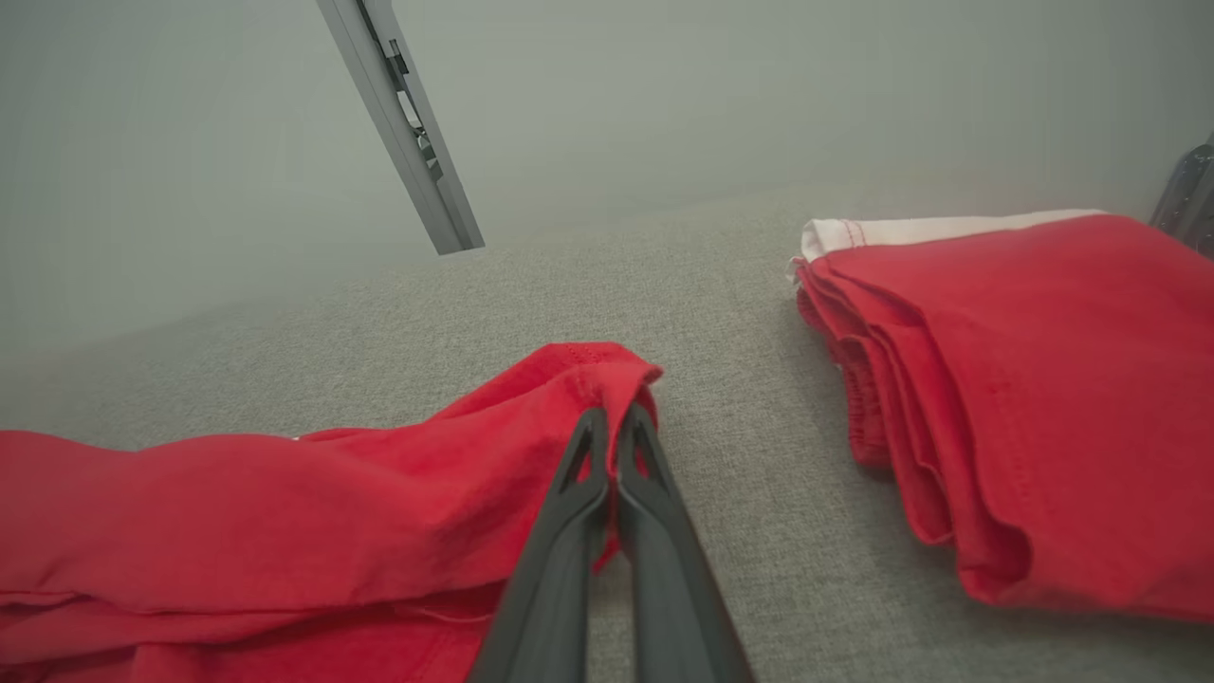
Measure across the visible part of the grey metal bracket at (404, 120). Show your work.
Actual size: about 7.3 cm
Opposite edges: (379, 132), (431, 108)
Size in pixels = sqrt((431 - 379)^2 + (132 - 108)^2) = 57 px
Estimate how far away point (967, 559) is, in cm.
9.8
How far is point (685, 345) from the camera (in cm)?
21.6
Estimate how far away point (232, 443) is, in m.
0.160
